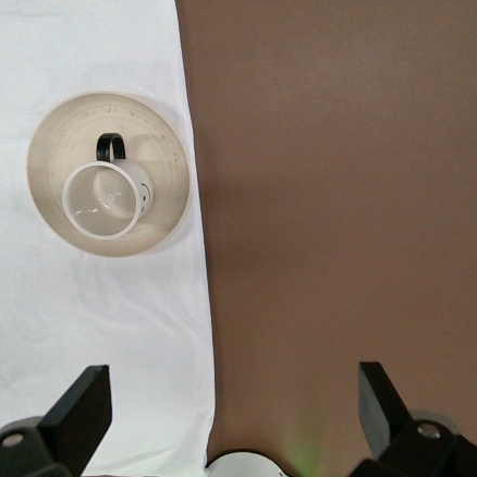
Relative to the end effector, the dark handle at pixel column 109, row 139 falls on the left.
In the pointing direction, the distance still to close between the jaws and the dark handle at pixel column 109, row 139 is 0.375 m.
